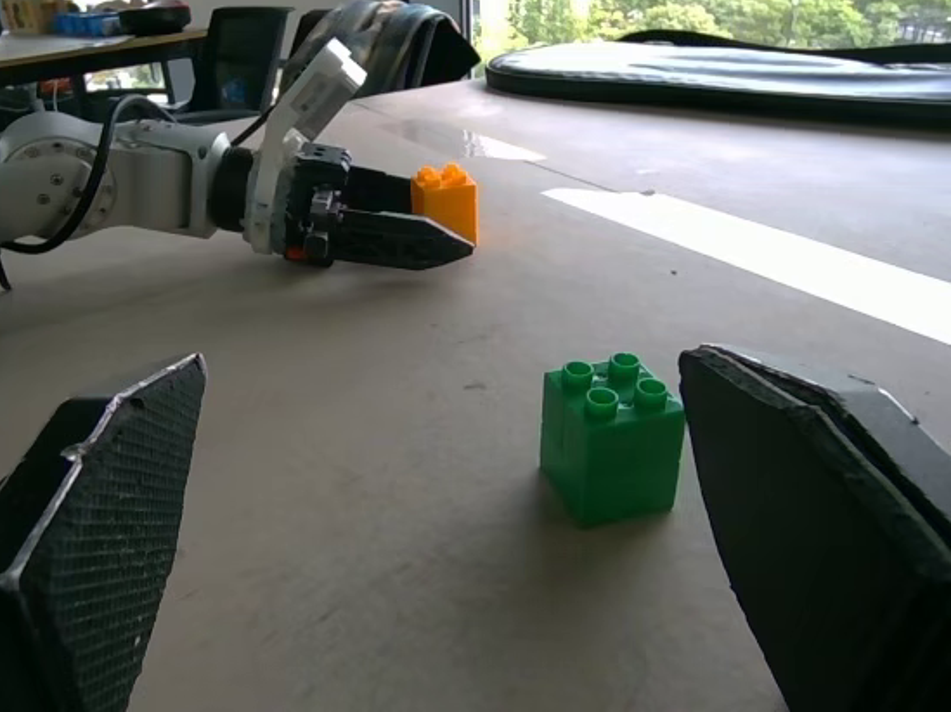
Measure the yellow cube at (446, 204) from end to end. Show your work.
Actual size ≈ 3.6 cm
Opposite edges: (411, 204), (477, 204)
Size in pixels = 477 - 411 = 66 px
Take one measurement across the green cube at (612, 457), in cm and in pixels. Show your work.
Actual size ≈ 5.0 cm
Opposite edges: (612, 356), (612, 522)
Size in pixels = 522 - 356 = 166 px
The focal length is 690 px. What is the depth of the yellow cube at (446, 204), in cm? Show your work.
Depth = focal length · actual size / size in pixels = 690 · 3.6 / 66 = 37.6 cm
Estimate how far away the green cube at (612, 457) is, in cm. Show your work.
Depth = focal length · actual size / size in pixels = 690 · 5.0 / 166 = 20.8 cm
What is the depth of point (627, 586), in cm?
18.2
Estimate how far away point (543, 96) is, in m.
0.765
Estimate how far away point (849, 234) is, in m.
0.377
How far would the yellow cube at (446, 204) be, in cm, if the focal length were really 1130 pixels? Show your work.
Depth = focal length · actual size / size in pixels = 1130 · 3.6 / 66 = 61.6 cm
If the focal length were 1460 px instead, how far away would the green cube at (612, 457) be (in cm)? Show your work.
Depth = focal length · actual size / size in pixels = 1460 · 5.0 / 166 = 44.0 cm
